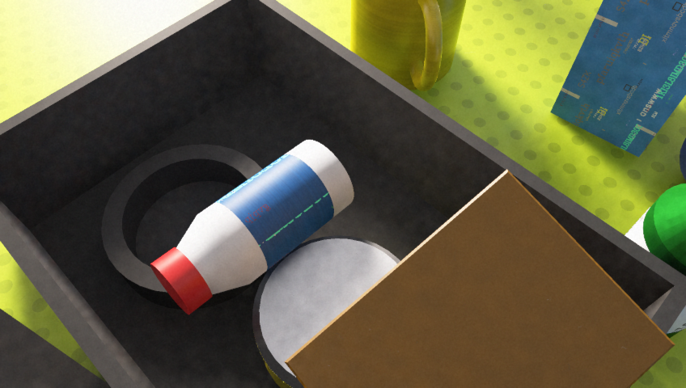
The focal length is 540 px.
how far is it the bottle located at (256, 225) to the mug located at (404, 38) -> about 17.5 centimetres
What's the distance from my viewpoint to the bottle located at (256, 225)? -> about 25.7 centimetres
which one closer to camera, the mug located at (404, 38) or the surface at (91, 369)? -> the surface at (91, 369)
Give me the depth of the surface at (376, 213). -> about 33.6 centimetres
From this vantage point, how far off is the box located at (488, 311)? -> about 16.5 centimetres
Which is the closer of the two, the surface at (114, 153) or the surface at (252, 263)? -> the surface at (252, 263)
